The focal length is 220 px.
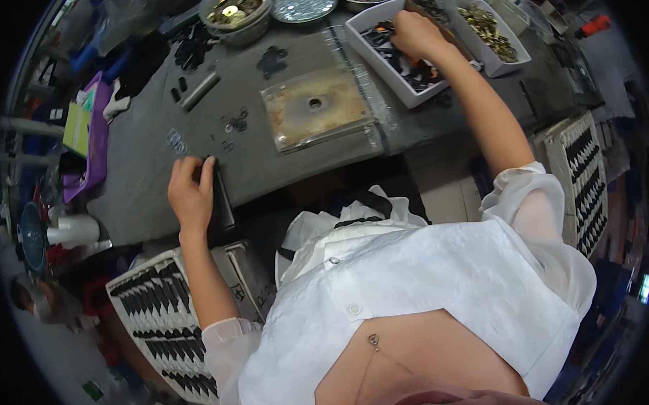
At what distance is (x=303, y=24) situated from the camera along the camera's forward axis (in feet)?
1.093

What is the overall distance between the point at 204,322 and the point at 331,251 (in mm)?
246

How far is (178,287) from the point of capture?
0.411 m

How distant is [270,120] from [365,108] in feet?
0.498

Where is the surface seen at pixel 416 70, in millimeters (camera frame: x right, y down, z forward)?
(160, -227, 305)

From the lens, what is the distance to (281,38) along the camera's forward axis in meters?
0.338

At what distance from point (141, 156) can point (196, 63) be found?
0.783 ft

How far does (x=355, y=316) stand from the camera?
0.201m

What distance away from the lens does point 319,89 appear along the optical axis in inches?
12.69

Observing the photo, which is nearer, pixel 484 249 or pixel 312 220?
pixel 484 249

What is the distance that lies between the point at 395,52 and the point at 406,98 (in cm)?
9.0

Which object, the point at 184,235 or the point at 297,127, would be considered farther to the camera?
the point at 297,127

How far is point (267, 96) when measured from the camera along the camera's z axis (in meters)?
0.327

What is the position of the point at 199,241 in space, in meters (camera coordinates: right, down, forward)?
(-0.180, 0.058, 0.277)

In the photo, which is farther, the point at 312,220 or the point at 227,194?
the point at 312,220

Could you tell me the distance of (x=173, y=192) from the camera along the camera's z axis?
0.260 meters

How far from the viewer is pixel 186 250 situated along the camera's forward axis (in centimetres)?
27.5

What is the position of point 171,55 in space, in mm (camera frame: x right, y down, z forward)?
(-371, -349, 341)

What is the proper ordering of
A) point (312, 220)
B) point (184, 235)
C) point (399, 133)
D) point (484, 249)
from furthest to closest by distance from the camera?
point (312, 220)
point (399, 133)
point (184, 235)
point (484, 249)

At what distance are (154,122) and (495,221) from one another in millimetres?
605

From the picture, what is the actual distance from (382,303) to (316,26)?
1.564 ft

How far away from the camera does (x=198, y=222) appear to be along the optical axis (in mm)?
274

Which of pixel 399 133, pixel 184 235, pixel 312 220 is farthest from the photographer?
pixel 312 220
